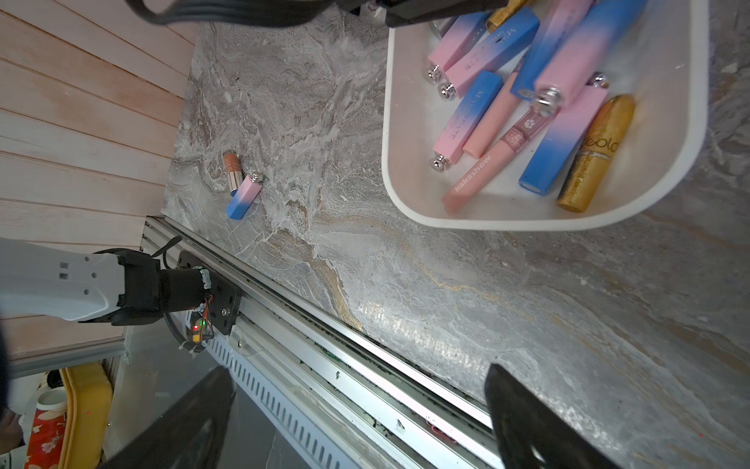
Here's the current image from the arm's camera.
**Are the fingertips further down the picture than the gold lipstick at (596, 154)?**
yes

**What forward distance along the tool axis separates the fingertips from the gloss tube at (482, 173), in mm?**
about 152 millimeters

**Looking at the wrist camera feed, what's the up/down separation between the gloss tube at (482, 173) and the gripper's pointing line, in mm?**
31 millimeters up

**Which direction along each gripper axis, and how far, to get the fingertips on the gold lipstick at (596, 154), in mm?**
156 millimeters to the right, 53 millimeters up, 117 millimeters forward

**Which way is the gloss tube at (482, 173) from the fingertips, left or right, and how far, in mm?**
98 millimeters to the right

